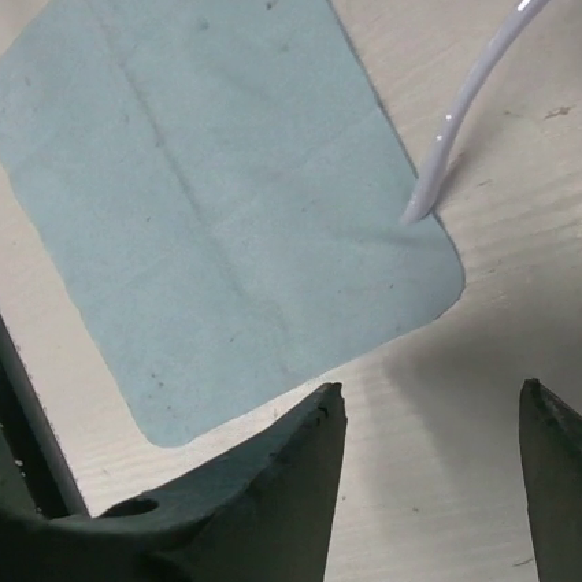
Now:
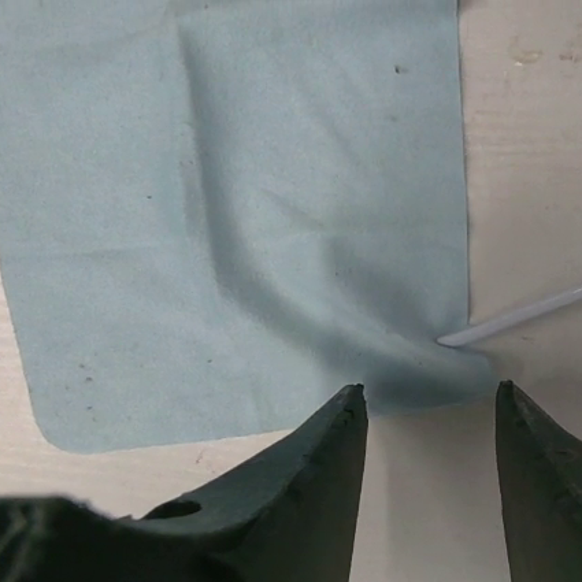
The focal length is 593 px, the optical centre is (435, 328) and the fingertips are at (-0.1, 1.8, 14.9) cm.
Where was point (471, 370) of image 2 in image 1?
[446, 252]
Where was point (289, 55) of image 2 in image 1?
[197, 46]
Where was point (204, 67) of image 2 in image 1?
[151, 95]
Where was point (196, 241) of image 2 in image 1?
[192, 238]
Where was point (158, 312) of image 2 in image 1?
[186, 311]
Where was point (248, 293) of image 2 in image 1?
[243, 265]
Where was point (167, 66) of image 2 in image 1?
[129, 108]
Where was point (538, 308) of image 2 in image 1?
[460, 142]
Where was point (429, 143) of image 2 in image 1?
[318, 51]
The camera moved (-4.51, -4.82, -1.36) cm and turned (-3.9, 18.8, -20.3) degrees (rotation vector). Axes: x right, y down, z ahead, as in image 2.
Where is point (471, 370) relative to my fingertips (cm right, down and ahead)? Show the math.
Same point in image 1: (446, 252)
Lens distortion: small
Without the rotation = (446, 252) rotated by (3.9, -18.8, 20.3) degrees = (284, 181)
Parallax in y = 181 - 370 = -189 px
Pixels from centre = 181 - 328 = -147 px
Depth = (focal length * move down - pixels from centre * move ahead) / parallax = (593 * (-4.82) - (-147) * (-1.36)) / (-189) = (-2858.26 - 199.92) / (-189) = -3058.18 / (-189) = 16.2 cm
Right of the camera = (x - centre x) * depth / focal length = (471 - 435) * 16.2 / 593 = 1.0 cm
Down from the camera = (y - centre y) * depth / focal length = (370 - 328) * 16.2 / 593 = 1.1 cm
From the fingertips = (right, down, depth) - fingertips = (1.0, 1.1, 16.2) - (-0.1, 1.8, 14.9) = (1.1, -0.7, 1.3) cm
Between the fingers? maybe
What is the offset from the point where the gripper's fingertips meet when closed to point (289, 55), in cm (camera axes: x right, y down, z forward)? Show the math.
Same point in image 1: (197, 46)
Lens distortion: small
Without the rotation = (197, 46) rotated by (3.9, -18.8, 20.3) degrees = (75, -185)
Parallax in y = -185 - 55 = -240 px
Pixels from centre = -185 - 328 = -513 px
Depth = (focal length * move down - pixels from centre * move ahead) / parallax = (593 * (-4.82) - (-513) * (-1.36)) / (-240) = (-2858.26 - 697.68) / (-240) = -3555.94 / (-240) = 14.8 cm
Right of the camera = (x - centre x) * depth / focal length = (289 - 435) * 14.8 / 593 = -3.6 cm
Down from the camera = (y - centre y) * depth / focal length = (55 - 328) * 14.8 / 593 = -6.8 cm
From the fingertips = (right, down, depth) - fingertips = (-3.6, -6.8, 14.8) - (-0.1, 1.8, 14.9) = (-3.5, -8.6, -0.1) cm
Between the fingers? no
